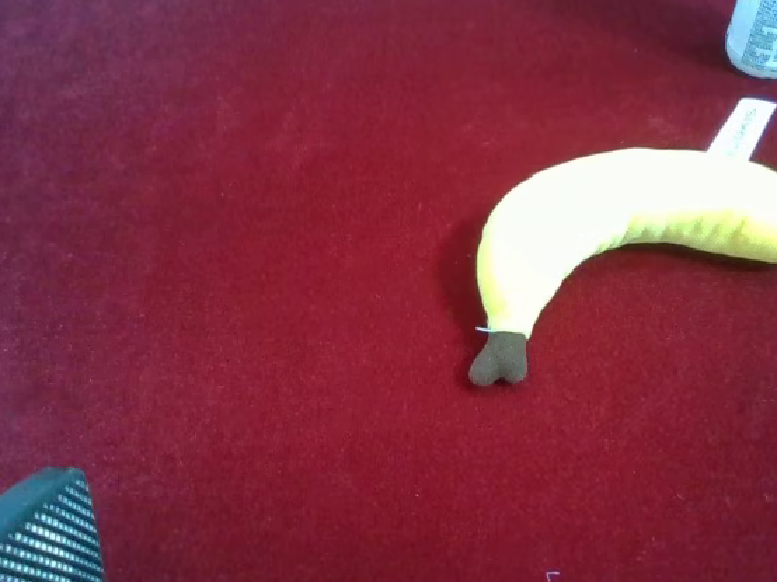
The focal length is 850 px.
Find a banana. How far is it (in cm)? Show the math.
Position in the image: (589, 205)
Opposite edges: (481, 297), (773, 170)
Size in pixels = sqrt((773 - 481)**2 + (297 - 170)**2) = 318 px
Actual size ~ 15.6 cm
Depth = focal length * actual size / size in pixels = 850 * 15.6 / 318 = 41.7 cm
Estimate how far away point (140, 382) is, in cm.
40.4
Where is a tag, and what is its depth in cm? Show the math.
Position in the image: (742, 131)
Opposite edges: (728, 119), (759, 138)
Size in pixels = sqrt((759 - 728)**2 + (138 - 119)**2) = 36 px
Actual size ~ 2.0 cm
Depth = focal length * actual size / size in pixels = 850 * 2.0 / 36 = 47.2 cm
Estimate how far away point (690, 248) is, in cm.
43.7
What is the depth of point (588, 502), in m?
0.365
